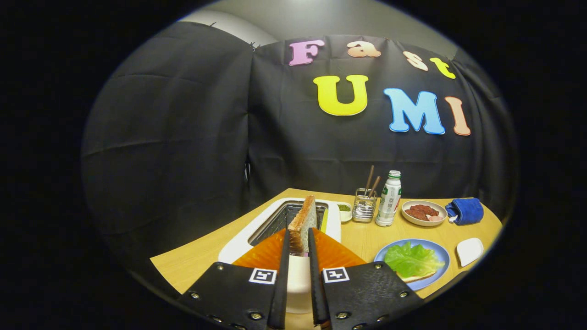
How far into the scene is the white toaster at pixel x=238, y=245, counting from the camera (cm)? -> 13.0
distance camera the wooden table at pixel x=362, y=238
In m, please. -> 0.341
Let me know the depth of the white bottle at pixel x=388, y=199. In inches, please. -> 14.7
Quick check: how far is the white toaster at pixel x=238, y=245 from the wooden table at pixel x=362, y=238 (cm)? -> 35.1
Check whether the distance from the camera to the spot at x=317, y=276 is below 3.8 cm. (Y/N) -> N
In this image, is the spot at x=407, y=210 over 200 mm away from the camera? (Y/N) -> Y
